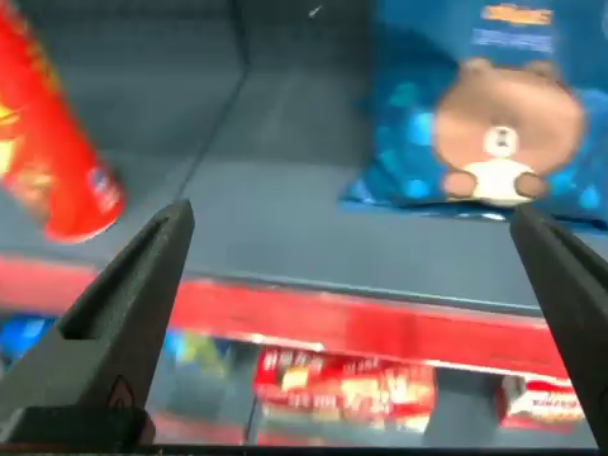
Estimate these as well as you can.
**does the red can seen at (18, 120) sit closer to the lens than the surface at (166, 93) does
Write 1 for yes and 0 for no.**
1

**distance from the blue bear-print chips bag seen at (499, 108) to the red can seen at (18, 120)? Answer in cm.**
roughly 29 cm

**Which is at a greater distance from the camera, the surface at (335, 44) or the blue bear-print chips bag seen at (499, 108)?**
It would be the surface at (335, 44).

